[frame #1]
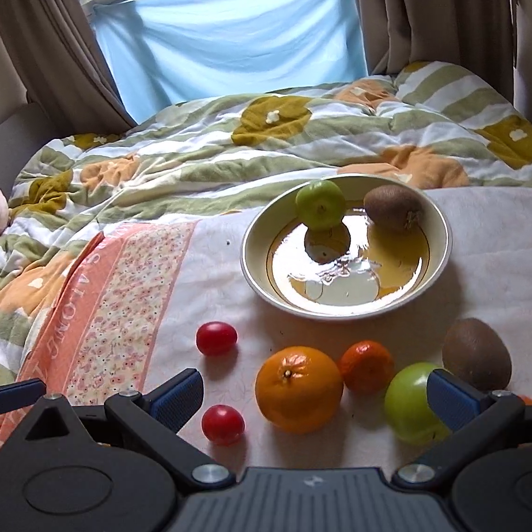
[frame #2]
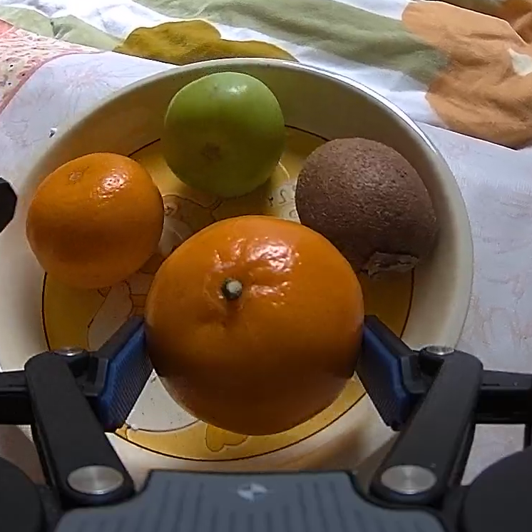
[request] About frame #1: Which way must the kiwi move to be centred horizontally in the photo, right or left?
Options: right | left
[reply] left
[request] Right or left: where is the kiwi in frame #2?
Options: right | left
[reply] right
